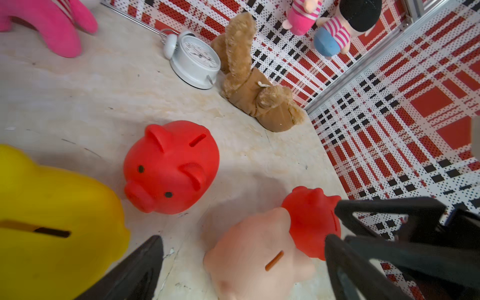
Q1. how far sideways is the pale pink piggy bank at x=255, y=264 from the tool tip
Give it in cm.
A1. Right 1.5 centimetres

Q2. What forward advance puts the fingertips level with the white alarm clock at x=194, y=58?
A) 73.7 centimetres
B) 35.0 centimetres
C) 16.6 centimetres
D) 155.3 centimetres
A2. B)

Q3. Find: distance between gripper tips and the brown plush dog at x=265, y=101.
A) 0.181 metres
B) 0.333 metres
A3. B)

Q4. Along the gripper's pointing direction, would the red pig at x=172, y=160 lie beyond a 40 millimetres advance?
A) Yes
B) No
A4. A)

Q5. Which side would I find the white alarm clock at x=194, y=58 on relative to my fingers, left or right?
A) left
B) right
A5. A)

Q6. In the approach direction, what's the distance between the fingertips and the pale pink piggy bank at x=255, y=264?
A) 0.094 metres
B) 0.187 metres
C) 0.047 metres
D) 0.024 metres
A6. C)

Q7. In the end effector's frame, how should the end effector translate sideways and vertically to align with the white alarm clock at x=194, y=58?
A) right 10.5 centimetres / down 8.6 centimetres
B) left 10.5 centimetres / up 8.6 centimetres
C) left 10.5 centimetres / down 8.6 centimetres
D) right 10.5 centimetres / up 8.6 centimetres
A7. B)

